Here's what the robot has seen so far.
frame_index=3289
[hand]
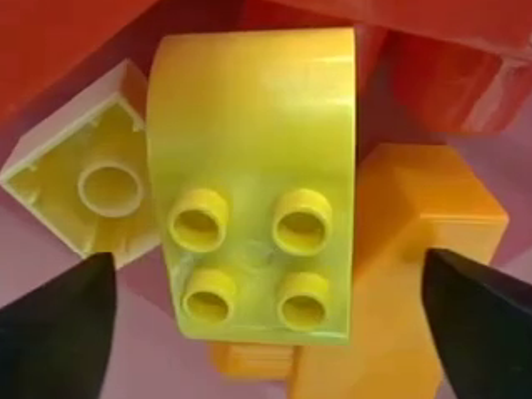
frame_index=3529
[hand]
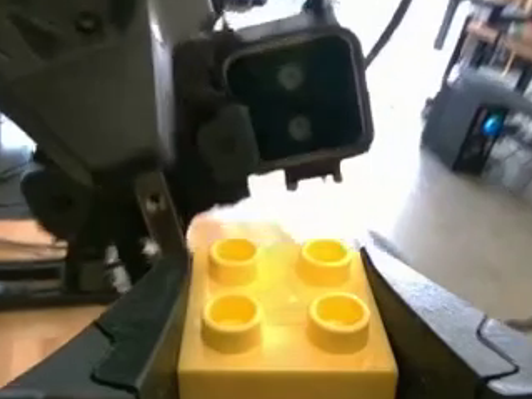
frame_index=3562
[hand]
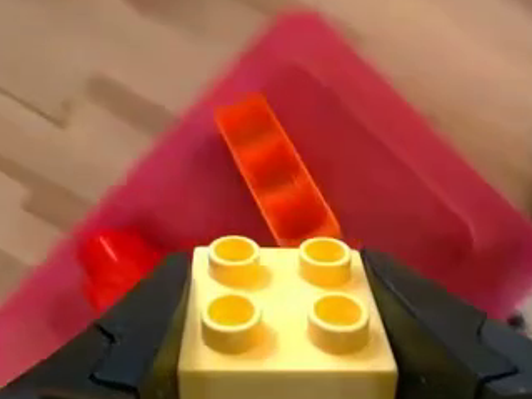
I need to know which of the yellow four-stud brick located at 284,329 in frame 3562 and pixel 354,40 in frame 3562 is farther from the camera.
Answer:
Pixel 354,40 in frame 3562.
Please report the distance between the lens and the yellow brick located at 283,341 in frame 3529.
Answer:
8.3 centimetres.
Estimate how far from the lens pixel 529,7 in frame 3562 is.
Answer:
33.3 centimetres.
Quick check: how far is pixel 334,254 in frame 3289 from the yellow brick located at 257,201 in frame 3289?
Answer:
1.5 centimetres.
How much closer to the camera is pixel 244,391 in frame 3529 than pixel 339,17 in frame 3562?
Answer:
25.2 centimetres.
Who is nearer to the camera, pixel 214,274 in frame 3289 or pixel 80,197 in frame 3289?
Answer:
Pixel 214,274 in frame 3289.
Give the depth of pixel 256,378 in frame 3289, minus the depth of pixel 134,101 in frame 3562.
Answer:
-19.7 centimetres.
